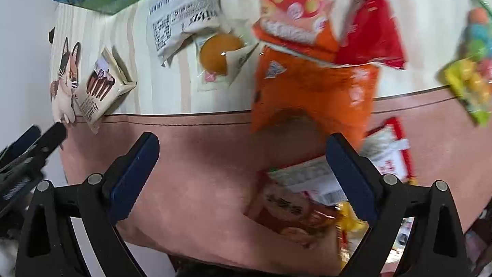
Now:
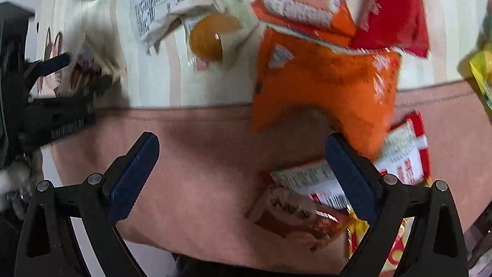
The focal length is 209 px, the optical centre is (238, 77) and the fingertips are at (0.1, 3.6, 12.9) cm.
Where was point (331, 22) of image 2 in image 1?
[315, 40]
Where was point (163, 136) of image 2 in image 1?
[170, 139]
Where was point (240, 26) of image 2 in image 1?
[243, 45]
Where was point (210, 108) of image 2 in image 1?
[213, 114]
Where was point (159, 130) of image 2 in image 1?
[167, 135]
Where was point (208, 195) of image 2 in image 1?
[209, 193]
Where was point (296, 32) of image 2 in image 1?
[288, 49]
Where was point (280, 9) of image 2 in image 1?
[275, 30]
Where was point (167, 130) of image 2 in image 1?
[174, 134]
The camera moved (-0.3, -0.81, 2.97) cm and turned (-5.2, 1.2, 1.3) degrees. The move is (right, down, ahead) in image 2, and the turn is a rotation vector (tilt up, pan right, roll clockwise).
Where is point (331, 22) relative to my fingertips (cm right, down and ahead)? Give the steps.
Match in image 1: (315, 40)
Lens distortion: too large to triangulate
Depth by eye ≈ 11.9 cm
Right of the camera ≈ 5.9 cm
Down from the camera ≈ -3.5 cm
Offset = (right, down, depth) − fingertips = (5.9, -3.5, 11.9) − (0.1, 3.6, 12.9) = (5.8, -7.1, -1.0) cm
Would the fingertips close on that exact spot? no
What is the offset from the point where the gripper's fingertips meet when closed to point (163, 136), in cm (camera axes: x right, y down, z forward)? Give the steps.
Match in image 1: (170, 139)
Lens distortion: small
With the camera's turn undone = (170, 139) rotated by (5.2, -1.2, -1.3) degrees = (168, 121)
Shift in y = 121 − 136 = -15 px
Pixels from centre = 121 − 77 = 44 px
Depth = (focal length × move down − pixels from centre × move ahead) ÷ shift = (209 × (-0.81) − 44 × 2.97) ÷ (-15) = (-169.29 − 130.68) ÷ (-15) = -299.97 ÷ (-15) = 20.0 cm
Right of the camera ≈ -7.7 cm
Down from the camera ≈ 6.1 cm
Offset = (right, down, depth) − fingertips = (-7.7, 6.1, 20.0) − (0.1, 3.6, 12.9) = (-7.8, 2.5, 7.1) cm
Would the fingertips close on that exact spot? no
